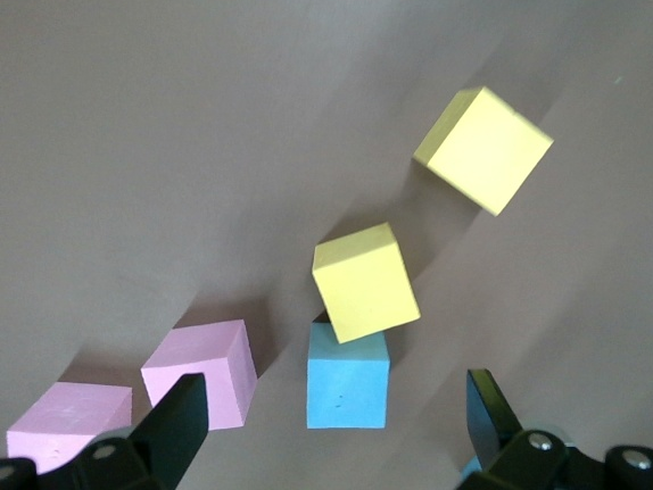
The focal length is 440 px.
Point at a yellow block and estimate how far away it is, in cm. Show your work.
Pixel: (481, 146)
Endpoints: (454, 187), (511, 108)
Apparent span = √((511 - 454)² + (187 - 108)²) = 97 px
Real span ≈ 6.3 cm
Distance = focal length × real span / apparent span = 440 × 6.3 / 97 = 28.6 cm
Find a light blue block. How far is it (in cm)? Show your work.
Pixel: (349, 371)
Endpoints: (308, 375), (388, 375)
Apparent span = 388 - 308 = 80 px
Real span ≈ 5.8 cm
Distance = focal length × real span / apparent span = 440 × 5.8 / 80 = 31.9 cm
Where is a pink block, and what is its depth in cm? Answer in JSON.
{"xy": [213, 348], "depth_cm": 32.9}
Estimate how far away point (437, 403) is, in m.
0.41
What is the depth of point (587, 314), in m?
0.39
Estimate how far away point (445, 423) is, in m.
0.41
